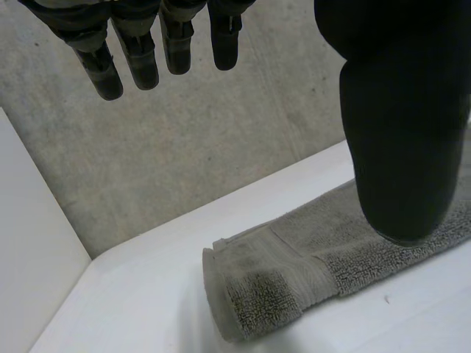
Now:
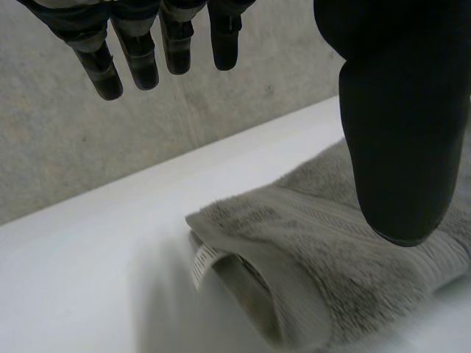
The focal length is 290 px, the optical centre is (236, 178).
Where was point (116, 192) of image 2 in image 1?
[238, 199]
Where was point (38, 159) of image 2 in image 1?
[177, 176]
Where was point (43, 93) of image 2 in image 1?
[181, 125]
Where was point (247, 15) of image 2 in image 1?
hidden
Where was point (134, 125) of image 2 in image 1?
[246, 144]
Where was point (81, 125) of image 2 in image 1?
[207, 147]
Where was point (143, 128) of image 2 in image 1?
[254, 146]
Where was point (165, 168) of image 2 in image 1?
[274, 178]
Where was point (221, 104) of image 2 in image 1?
[318, 120]
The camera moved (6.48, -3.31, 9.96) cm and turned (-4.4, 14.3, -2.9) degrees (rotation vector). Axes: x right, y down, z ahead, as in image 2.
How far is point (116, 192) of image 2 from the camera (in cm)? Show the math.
Same point in image 1: (238, 199)
Lens distortion: small
Without the rotation = (238, 199) rotated by (4.4, -14.3, 2.9) degrees = (164, 175)
Shift in x = 164 − 116 = 48 px
Pixels from centre = 164 − 236 = -72 px
Depth = (focal length × move right − pixels from centre × move ahead) ÷ shift = (290 × 6.48 − (-72) × 9.96) ÷ 48 = (1879.2 − (-717.12)) ÷ 48 = 2596.32 ÷ 48 = 54.1 cm
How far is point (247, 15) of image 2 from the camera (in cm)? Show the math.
Same point in image 1: hidden, so can't triangulate
Depth by eye ≈ 62.7 cm
